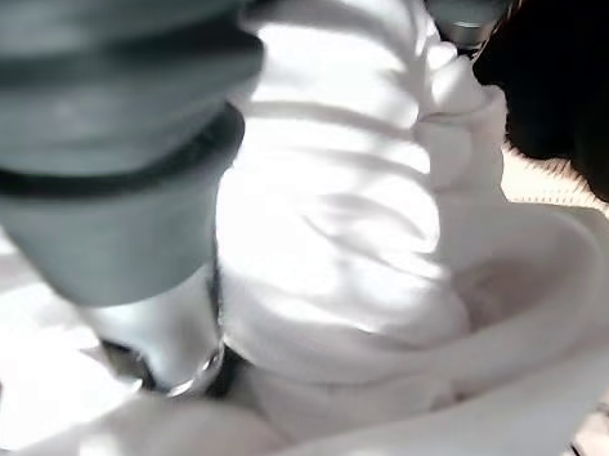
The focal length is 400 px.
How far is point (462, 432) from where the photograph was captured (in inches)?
2.74

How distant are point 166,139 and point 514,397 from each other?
7.4 cm

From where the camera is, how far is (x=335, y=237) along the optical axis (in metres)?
0.076

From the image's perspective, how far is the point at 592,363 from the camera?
2.84 inches

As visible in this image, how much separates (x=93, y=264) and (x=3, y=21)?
43 millimetres

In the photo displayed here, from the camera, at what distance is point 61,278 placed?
0.072 m

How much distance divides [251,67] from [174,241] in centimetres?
3.2

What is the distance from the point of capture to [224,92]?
0.066 metres

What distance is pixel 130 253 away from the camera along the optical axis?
0.228 ft

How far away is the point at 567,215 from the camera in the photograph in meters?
0.088

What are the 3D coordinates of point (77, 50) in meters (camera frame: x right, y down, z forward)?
(-0.040, -0.031, 0.075)

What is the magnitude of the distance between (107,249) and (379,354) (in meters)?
0.054

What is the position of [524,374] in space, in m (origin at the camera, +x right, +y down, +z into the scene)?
(0.041, 0.027, 0.074)

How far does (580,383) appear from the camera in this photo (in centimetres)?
7.1

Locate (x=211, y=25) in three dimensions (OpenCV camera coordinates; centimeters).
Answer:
(-1.3, -2.8, 5.9)

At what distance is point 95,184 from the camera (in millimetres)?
63

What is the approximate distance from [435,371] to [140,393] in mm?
58

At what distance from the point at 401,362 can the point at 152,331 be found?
0.159 ft
